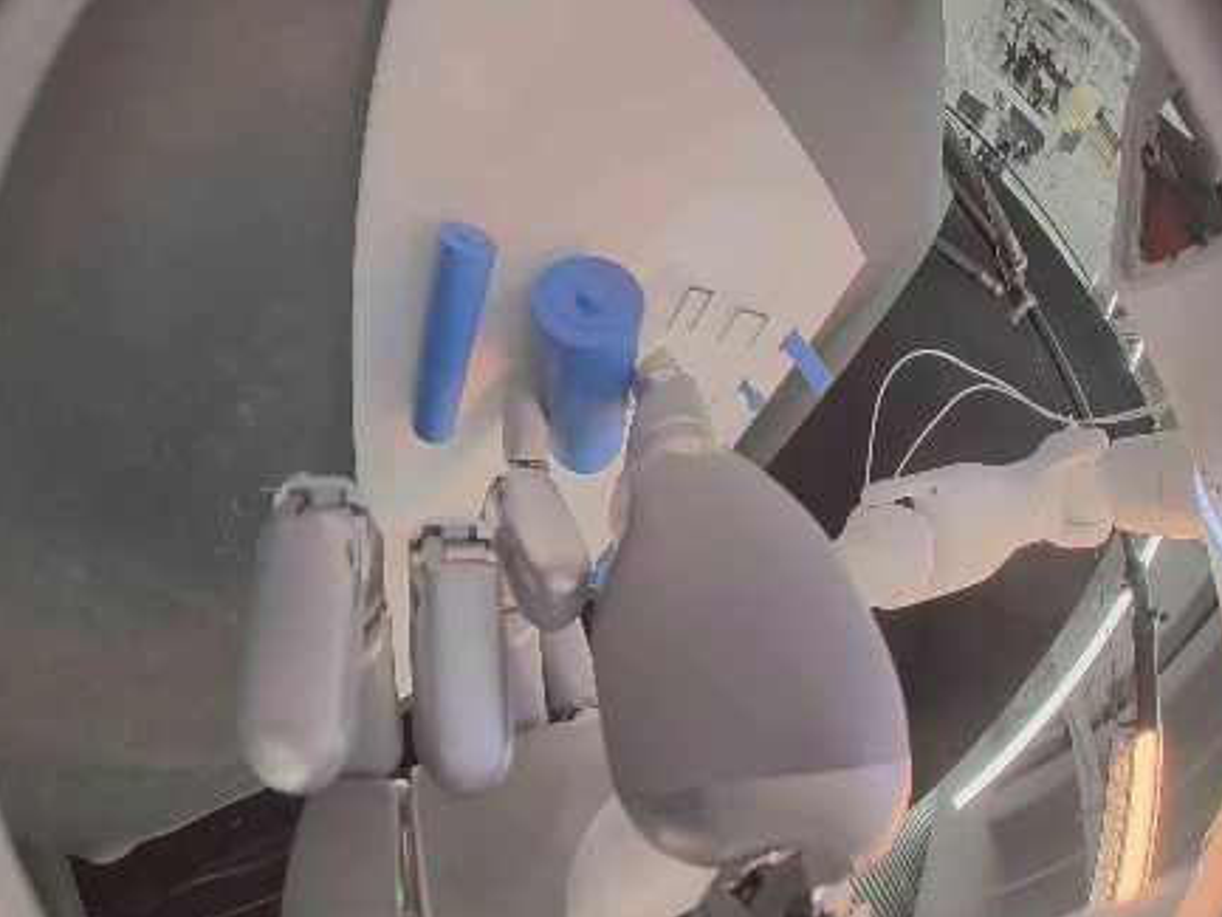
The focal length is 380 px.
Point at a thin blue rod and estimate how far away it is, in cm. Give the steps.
Pixel: (452, 325)
Edge pixels: (436, 440), (469, 225)
Apparent size = sqrt((469 - 436)**2 + (440 - 225)**2) = 218 px
Actual size ~ 4.9 cm
Depth = focal length * actual size / apparent size = 380 * 4.9 / 218 = 8.5 cm
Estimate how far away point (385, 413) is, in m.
0.103
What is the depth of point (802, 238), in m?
0.190
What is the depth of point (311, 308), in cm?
7.2
